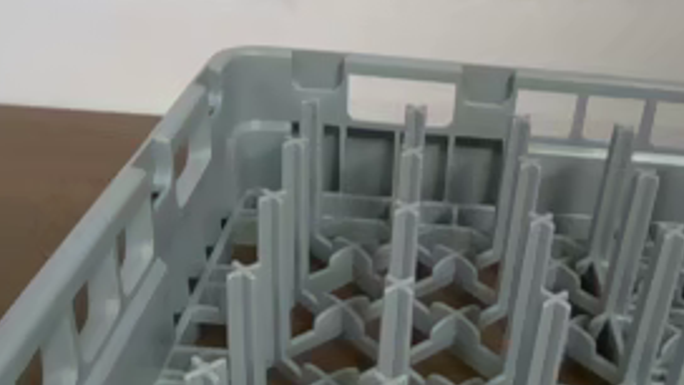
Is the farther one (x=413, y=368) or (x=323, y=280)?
(x=323, y=280)

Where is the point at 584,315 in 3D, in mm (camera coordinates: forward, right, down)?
(407, 125, 63)

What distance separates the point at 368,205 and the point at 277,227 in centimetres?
11.7

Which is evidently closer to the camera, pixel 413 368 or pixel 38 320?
pixel 38 320

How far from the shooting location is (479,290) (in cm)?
41.4

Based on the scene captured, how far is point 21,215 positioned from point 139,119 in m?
0.154

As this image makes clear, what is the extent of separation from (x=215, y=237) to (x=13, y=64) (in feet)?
0.967

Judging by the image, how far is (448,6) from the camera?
63.5 centimetres

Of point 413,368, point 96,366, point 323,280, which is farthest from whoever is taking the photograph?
point 323,280

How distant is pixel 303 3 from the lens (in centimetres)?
62.9

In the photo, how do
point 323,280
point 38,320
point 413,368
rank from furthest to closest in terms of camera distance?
point 323,280 > point 413,368 > point 38,320

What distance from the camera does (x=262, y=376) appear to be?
0.318m

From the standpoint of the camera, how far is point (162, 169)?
351 millimetres

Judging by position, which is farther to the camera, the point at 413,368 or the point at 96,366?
the point at 413,368

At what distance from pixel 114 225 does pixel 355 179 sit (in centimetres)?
21.2

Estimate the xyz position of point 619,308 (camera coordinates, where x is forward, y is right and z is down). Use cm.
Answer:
(40.2, 14.2, 5.9)

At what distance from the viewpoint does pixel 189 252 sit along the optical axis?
1.285ft

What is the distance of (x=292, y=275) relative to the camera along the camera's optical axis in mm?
404

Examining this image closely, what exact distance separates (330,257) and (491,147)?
0.119 metres

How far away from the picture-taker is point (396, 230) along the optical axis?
1.343 feet

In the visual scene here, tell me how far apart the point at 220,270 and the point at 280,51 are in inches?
5.13

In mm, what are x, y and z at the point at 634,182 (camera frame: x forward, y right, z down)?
(456, 169, -6)

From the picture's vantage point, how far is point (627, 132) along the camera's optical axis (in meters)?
0.464
